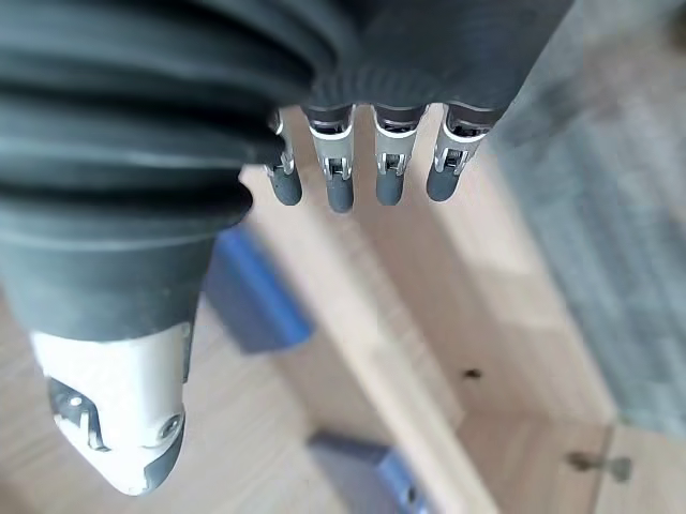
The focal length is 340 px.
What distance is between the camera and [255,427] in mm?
614

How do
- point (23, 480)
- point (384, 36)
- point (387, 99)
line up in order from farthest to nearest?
point (23, 480) → point (387, 99) → point (384, 36)

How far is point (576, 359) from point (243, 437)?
0.648 metres

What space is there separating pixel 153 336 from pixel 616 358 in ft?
2.813

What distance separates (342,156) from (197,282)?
0.092 meters

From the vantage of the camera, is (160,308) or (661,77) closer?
(160,308)

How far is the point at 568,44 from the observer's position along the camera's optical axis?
499mm

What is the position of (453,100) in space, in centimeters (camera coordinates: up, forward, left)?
(4.5, 8.8, -3.3)

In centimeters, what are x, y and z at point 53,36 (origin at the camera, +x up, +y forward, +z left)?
(2.9, 4.0, 3.3)

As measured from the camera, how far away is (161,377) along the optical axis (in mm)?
81

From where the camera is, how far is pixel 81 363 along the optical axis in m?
0.071

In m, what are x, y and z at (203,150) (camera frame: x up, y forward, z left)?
(0.020, 0.055, 0.020)

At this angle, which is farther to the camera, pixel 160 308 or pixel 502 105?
pixel 502 105

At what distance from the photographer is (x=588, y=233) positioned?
596mm

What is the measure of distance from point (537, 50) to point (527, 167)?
63.7cm

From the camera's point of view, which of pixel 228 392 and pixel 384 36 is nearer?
pixel 384 36

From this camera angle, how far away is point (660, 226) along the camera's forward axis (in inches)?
20.69

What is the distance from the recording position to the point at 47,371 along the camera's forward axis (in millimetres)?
76

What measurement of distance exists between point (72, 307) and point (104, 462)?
0.194ft

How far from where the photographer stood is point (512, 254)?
2.097 feet

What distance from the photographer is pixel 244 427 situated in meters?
0.602

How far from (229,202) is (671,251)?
28.92 inches

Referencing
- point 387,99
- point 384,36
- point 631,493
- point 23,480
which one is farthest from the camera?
point 631,493
